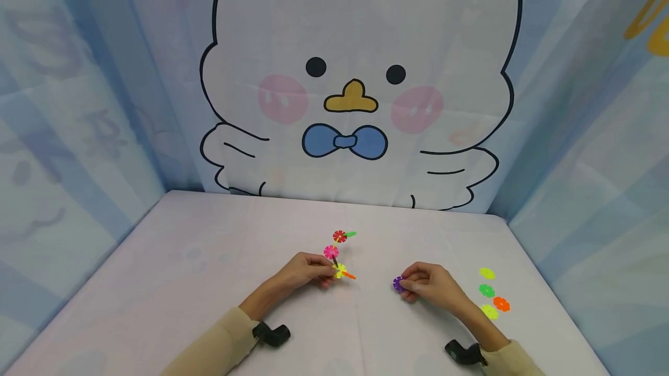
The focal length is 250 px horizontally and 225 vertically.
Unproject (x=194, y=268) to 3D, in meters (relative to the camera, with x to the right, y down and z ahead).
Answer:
(-0.294, 0.184, 0.541)

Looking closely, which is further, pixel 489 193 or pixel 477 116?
pixel 489 193

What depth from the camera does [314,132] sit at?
62.0 cm

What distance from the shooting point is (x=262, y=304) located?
17.70 inches

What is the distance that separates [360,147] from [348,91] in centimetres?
15.4

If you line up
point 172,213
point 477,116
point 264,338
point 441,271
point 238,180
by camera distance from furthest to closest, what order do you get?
point 238,180 > point 172,213 > point 477,116 > point 441,271 > point 264,338

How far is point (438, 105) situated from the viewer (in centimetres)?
56.3

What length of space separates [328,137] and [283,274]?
366mm

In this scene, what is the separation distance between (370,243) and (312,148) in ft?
1.00

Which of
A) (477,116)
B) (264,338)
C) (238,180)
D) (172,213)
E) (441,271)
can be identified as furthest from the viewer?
(238,180)

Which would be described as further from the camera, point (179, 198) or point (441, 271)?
point (179, 198)

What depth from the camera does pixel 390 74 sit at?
0.53m

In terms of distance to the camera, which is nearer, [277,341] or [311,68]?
[277,341]

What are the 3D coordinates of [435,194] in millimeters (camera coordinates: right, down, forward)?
(298, 13, 734)

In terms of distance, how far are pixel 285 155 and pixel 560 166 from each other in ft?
2.08

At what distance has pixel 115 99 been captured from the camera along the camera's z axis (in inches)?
20.90

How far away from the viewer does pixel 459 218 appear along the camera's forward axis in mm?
747

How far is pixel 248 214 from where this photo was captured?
0.68 metres

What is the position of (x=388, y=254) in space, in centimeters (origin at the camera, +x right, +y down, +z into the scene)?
(13.6, 17.4, 61.7)

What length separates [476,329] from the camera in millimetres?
421

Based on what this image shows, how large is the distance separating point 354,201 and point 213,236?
15.62 inches

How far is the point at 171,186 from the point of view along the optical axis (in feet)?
2.56

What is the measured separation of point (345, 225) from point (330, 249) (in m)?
0.14
